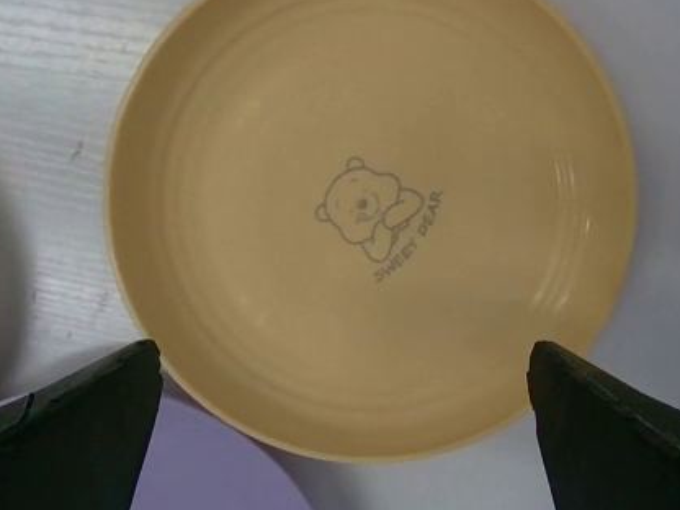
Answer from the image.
Q: distance between the point at column 213, row 288 and the point at column 170, row 232? Give it in metres. Answer: 0.029
Q: distance between the point at column 345, row 437 and the point at column 156, row 409? Give it in metres. Answer: 0.135
Q: distance between the point at column 38, row 329 and the point at column 455, row 239? Give it in metres. Answer: 0.184
Please report the distance between the lens and the point at column 479, row 234. Give it in metres. Answer: 0.260
what is distance of the point at column 170, row 232 to the camera
Give it in metres. Answer: 0.264
When you look at this photo, can you tell me which of the two, the point at column 156, row 409 or the point at column 345, row 437, is positioned farther away from the camera that took it? Answer: point at column 345, row 437
How far is the point at column 213, row 288 from where the picture was taken? Give it in metres. Answer: 0.271
The point at column 455, row 239 is how far from the camera? Give it in metres. Answer: 0.261
